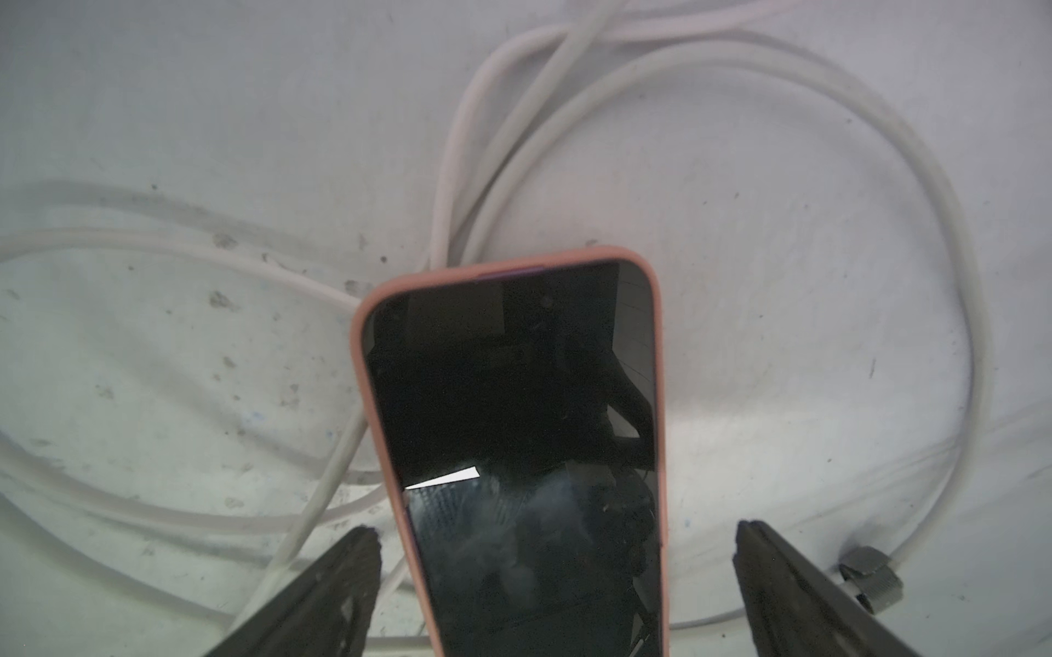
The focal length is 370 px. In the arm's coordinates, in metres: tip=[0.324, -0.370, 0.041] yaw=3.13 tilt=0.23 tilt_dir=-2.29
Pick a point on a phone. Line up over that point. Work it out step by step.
Phone: at (509, 357)
Where the gripper would land: (543, 527)
Offset right in the picture ≈ -0.008 m
Offset up in the picture ≈ 0.045 m
Picture right, in the arm's axes = (cos(yaw), sin(yaw)) = (cos(3.13), sin(3.13)) = (-1.000, 0.012)
Picture up, in the arm's axes = (-sin(yaw), cos(yaw)) = (-0.012, -1.000)
Move = offset right · picture right + offset up · picture up = -0.008 · (-1.000, 0.012) + 0.045 · (-0.012, -1.000) = (0.007, -0.045) m
Target = tip + move = (0.324, -0.370) + (0.007, -0.045) = (0.331, -0.415) m
Length of the move = √(0.007² + (-0.045)²) = 0.046 m
Lined up before moving (within 0.02 m)? 0.046 ≥ 0.02, so no
